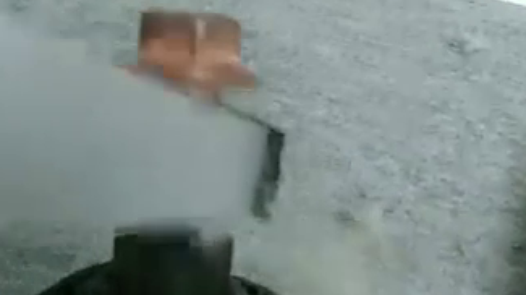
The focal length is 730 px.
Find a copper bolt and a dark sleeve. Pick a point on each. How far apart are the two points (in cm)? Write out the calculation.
Copper bolt: at (190, 47), depth ≈ 9.6 cm
Dark sleeve: at (165, 289), depth ≈ 11.0 cm
Difference in the image plane ≈ 3.5 cm
Depth difference = 11.0 - 9.6 = 1.4 cm
Total distance = sqrt(difference in the image plane^2 + depth difference^2) = sqrt(3.5^2 + 1.4^2) = 3.8 cm
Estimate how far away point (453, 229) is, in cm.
29.4
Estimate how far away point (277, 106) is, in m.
0.352
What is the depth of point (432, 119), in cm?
35.4
